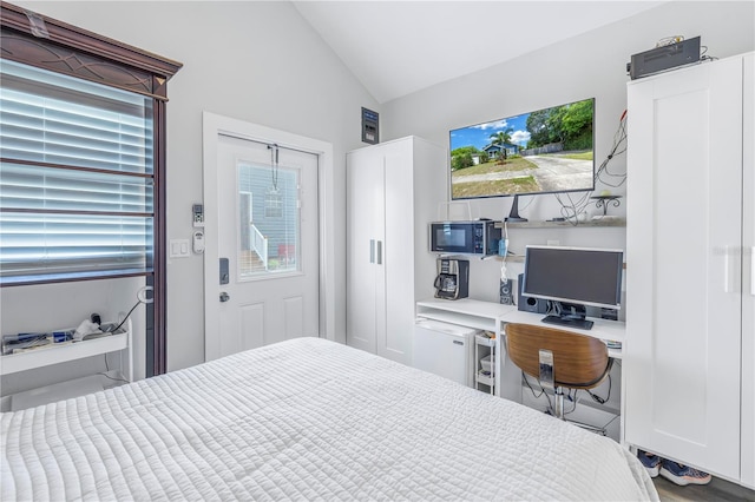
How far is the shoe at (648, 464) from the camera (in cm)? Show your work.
Edge pixels: (638, 449), (657, 476)
Physical size across the line of sight ≈ 18.9 cm
Size in pixels = √((657 − 638)² + (476 − 449)²) = 33 px
Focal length ≈ 340 px
Distance from the camera = focal length × physical size / size in pixels = 340 × 18.9 / 33 = 194.7 cm
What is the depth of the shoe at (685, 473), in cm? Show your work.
Edge pixels: (659, 467), (709, 483)
Physical size across the line of sight ≈ 28.1 cm
Size in pixels = √((709 − 659)² + (483 − 467)²) = 52 px
Distance from the camera = focal length × physical size / size in pixels = 340 × 28.1 / 52 = 183.7 cm
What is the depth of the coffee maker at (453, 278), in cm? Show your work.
Edge pixels: (452, 257), (452, 300)
Physical size across the line of sight ≈ 37.2 cm
Size in pixels = 300 − 257 = 43 px
Distance from the camera = focal length × physical size / size in pixels = 340 × 37.2 / 43 = 294.1 cm
